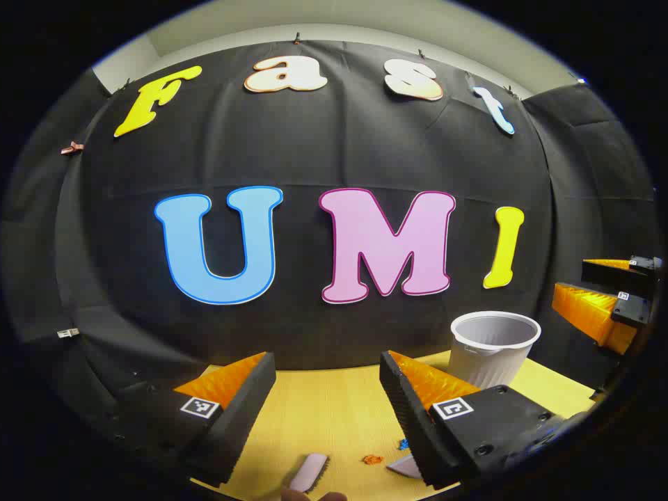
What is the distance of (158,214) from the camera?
42.5 cm

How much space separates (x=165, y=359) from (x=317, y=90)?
3.425ft

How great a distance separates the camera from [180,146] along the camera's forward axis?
41.1 centimetres

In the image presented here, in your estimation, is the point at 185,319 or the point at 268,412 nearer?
the point at 268,412

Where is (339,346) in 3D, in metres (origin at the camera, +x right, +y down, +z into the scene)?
(0.019, 0.310, 0.584)

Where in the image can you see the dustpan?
[403,466]

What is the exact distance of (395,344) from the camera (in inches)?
24.00

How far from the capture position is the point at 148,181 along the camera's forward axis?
405 millimetres

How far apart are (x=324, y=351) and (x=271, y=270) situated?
1.020ft

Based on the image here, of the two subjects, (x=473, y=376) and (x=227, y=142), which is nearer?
(x=473, y=376)

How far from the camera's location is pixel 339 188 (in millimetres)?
501

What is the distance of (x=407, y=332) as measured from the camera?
60.4 cm

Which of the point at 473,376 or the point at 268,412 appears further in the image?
the point at 268,412

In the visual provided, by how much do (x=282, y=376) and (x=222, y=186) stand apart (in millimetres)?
652

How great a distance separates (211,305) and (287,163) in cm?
44.1

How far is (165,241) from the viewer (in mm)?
440

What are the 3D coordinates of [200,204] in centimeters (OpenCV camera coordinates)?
(-31.2, -12.4, 44.7)

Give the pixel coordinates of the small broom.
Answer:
(309, 472)

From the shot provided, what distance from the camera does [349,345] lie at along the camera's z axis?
1.926ft

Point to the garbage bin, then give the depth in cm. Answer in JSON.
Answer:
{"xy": [493, 348], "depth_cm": 29.7}

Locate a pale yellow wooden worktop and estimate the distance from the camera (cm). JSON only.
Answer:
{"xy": [325, 410], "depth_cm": 43.6}
